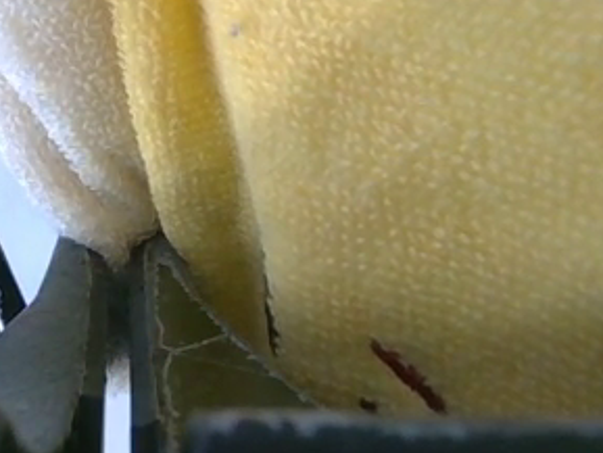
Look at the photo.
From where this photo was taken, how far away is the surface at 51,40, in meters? roughly 0.114m
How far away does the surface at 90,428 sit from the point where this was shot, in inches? roughly 2.7in
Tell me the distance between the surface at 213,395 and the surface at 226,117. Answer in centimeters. roughly 4.6cm
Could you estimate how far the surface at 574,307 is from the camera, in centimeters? roughly 8.9cm
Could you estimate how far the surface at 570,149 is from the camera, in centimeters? roughly 8.1cm
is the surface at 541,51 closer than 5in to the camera yes
